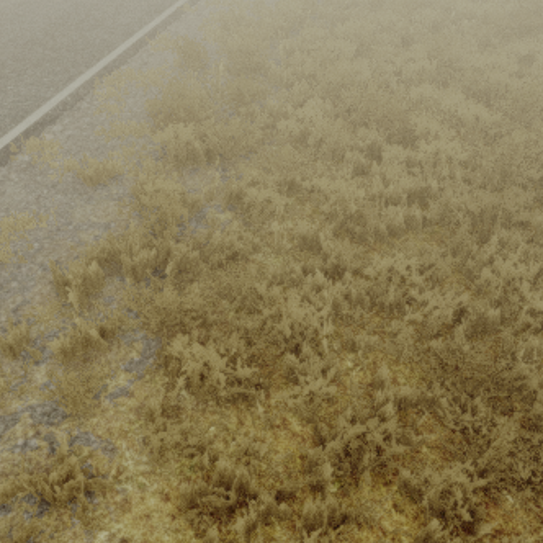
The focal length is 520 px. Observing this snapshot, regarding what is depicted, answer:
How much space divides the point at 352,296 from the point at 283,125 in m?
3.27

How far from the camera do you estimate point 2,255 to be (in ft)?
17.7

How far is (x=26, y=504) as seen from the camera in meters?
3.61

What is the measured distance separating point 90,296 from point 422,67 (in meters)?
6.99

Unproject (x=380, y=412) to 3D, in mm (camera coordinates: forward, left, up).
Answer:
(4136, -817, -1075)

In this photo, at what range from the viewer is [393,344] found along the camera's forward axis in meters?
4.61

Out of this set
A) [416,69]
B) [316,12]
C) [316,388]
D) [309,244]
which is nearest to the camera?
[316,388]

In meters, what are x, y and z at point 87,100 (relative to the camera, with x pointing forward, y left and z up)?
(8.48, 3.11, 2.89)

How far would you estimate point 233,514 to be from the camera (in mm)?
3762

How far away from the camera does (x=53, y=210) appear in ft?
20.3

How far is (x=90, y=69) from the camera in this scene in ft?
30.1

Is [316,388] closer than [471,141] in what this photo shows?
Yes

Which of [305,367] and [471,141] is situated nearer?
[305,367]

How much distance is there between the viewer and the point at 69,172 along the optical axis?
684 centimetres

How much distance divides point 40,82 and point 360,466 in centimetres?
820

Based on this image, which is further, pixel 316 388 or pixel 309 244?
pixel 309 244

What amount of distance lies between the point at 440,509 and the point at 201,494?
162 centimetres

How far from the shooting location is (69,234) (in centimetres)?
583

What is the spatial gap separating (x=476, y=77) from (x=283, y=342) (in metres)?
5.94

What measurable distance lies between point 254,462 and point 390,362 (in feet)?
5.34

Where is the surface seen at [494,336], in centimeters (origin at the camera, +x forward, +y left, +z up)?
(485, -196, -56)

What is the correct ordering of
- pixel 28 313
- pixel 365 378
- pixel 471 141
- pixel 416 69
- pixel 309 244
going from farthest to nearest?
pixel 416 69 → pixel 471 141 → pixel 309 244 → pixel 28 313 → pixel 365 378

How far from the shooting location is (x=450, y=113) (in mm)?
7637
